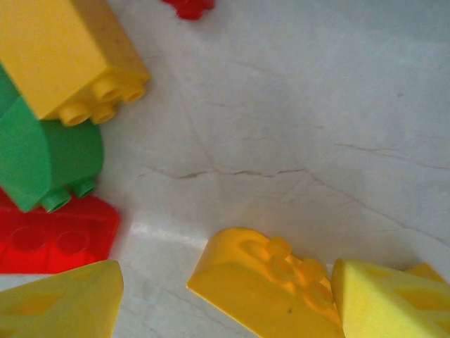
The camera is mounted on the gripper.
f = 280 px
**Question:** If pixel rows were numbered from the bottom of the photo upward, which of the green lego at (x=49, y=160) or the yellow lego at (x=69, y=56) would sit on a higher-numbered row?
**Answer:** the yellow lego

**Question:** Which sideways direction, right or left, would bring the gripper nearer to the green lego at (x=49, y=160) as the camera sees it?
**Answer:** left

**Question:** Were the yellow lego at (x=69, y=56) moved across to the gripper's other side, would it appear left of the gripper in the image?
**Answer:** no

